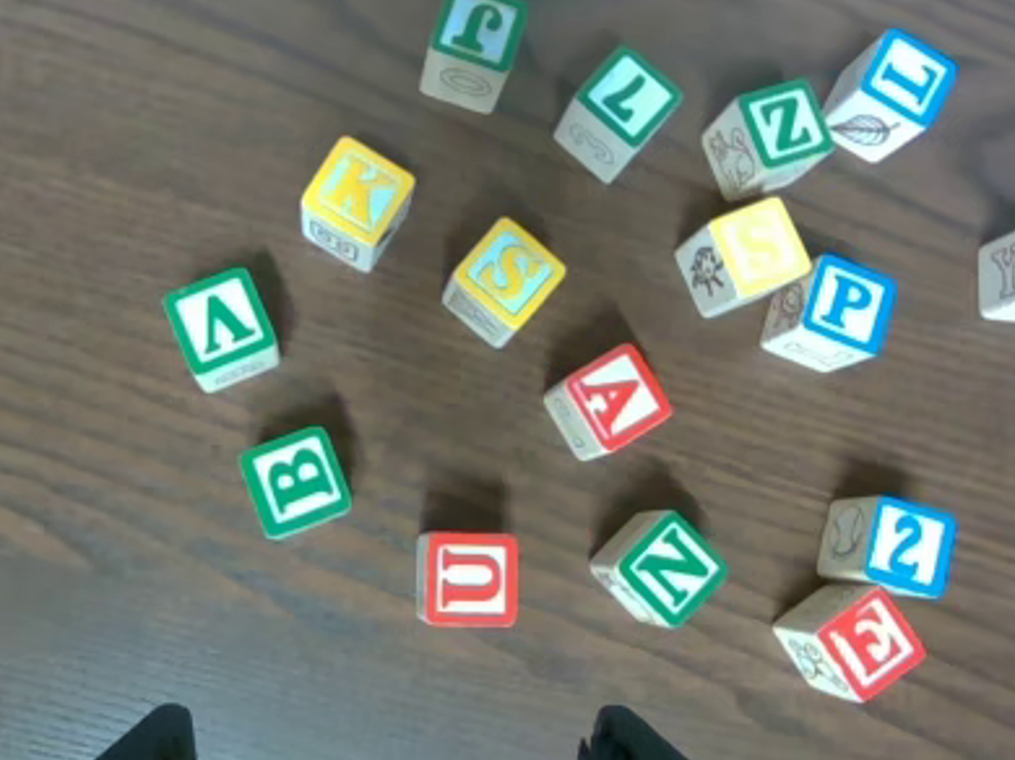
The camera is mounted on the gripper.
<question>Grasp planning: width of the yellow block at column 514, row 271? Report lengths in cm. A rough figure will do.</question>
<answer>3cm</answer>
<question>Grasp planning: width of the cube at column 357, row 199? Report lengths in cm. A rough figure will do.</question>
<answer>3cm</answer>
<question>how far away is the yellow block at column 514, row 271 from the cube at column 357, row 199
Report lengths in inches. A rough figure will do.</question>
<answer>2in</answer>
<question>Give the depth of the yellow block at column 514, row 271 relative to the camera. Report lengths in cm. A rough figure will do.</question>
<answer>29cm</answer>
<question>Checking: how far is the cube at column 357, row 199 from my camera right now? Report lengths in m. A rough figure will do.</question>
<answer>0.29m</answer>
